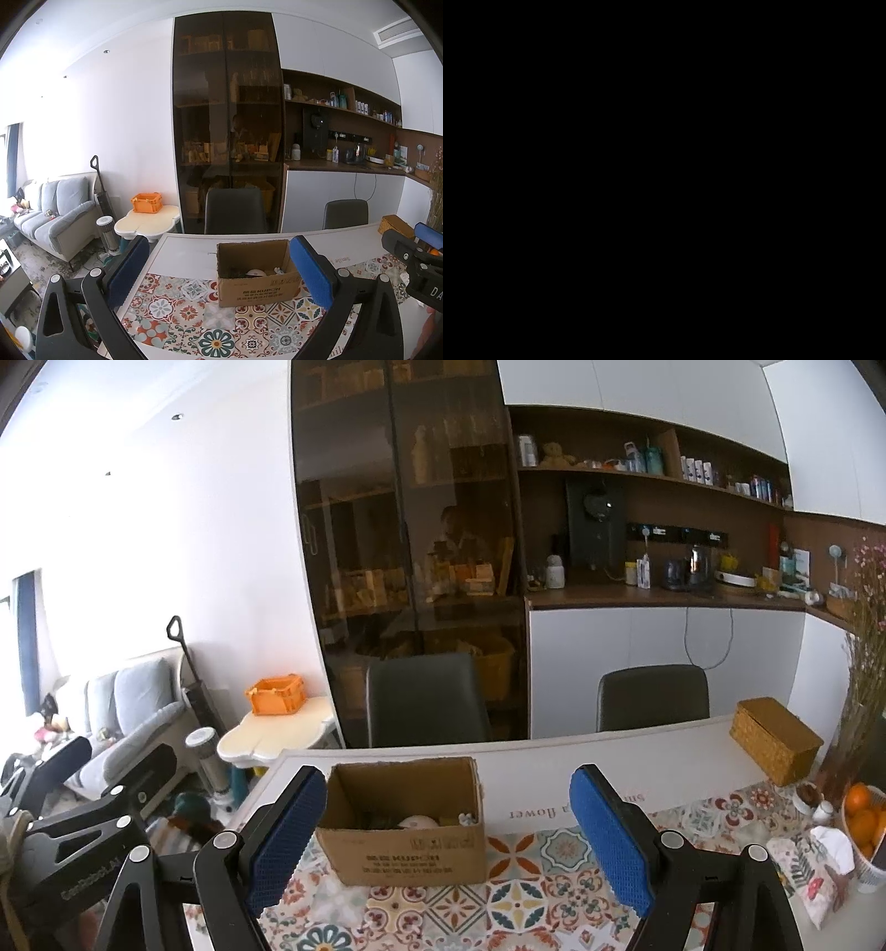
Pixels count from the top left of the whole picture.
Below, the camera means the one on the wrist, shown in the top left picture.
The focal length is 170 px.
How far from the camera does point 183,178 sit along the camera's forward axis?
135.8cm

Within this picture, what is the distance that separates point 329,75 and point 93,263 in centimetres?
295.3

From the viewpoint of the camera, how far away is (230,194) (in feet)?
3.63

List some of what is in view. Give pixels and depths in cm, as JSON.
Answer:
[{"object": "open cardboard box", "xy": [255, 273], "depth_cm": 50.3}]

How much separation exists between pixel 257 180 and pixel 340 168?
2.344 feet

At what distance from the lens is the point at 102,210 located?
160.9 cm

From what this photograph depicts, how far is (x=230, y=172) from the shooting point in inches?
52.51

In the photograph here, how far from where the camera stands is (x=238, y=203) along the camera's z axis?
109.7cm

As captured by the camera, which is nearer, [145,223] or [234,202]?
[234,202]

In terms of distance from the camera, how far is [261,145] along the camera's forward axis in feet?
4.20

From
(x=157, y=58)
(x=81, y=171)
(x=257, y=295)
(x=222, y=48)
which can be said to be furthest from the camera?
(x=81, y=171)

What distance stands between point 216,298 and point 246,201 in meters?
0.72

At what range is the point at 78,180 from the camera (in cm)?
160.9

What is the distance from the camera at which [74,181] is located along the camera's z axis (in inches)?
63.37

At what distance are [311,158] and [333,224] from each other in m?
0.81

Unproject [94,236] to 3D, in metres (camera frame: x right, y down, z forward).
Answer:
(-1.555, 0.599, 1.633)

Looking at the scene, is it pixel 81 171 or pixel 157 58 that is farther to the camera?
pixel 81 171

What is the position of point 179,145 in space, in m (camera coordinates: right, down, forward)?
(-0.314, -0.334, 1.276)
